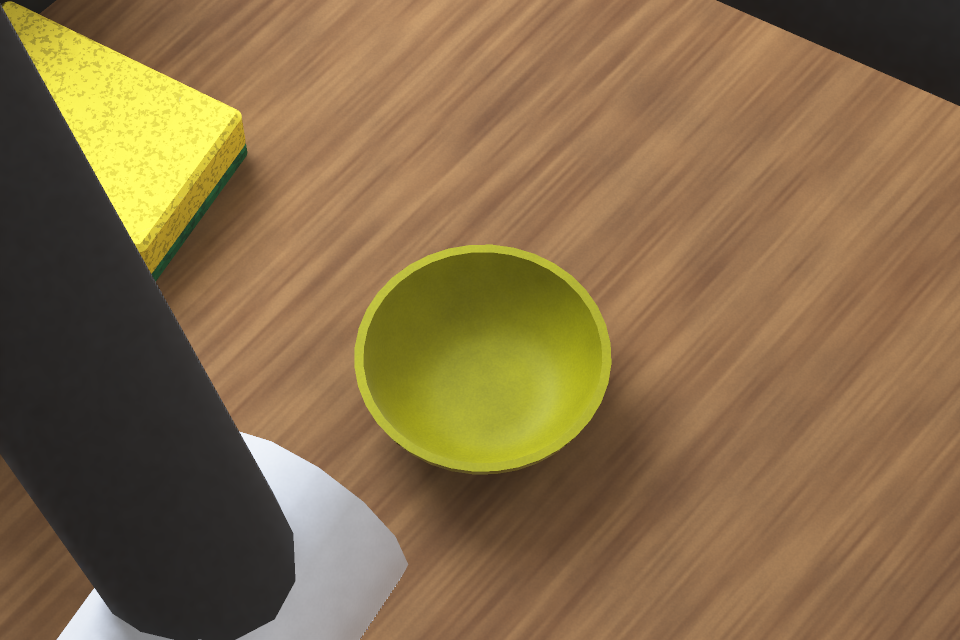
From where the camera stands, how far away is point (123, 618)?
620 mm

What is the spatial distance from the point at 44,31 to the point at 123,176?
0.07 m

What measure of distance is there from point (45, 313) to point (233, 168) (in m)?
0.37

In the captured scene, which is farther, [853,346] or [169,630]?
[853,346]

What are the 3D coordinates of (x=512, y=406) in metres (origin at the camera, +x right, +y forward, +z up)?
(0.011, 0.831, -0.029)

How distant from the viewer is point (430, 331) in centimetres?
84.2

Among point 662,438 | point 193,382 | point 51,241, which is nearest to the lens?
point 51,241

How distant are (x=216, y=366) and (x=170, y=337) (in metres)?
0.29

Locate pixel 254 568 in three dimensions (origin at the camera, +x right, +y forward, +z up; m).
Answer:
(-0.055, 0.610, -0.061)

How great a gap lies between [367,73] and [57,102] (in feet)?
0.37

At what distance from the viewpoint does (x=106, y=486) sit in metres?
0.56

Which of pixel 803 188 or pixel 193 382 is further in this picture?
pixel 803 188

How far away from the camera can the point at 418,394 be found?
83.4 centimetres

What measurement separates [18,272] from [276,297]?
354 millimetres

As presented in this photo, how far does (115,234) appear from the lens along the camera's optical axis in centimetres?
52.9

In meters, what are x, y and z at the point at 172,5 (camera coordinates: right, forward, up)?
(-0.113, 0.917, 0.116)

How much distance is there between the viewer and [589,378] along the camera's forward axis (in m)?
0.82

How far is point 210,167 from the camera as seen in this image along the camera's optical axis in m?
0.86

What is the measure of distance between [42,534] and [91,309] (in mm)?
307

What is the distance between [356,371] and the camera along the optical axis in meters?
0.81

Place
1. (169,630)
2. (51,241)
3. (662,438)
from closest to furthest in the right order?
(51,241) → (169,630) → (662,438)

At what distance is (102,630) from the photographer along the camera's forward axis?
0.62 m

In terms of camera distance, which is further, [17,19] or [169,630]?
[17,19]
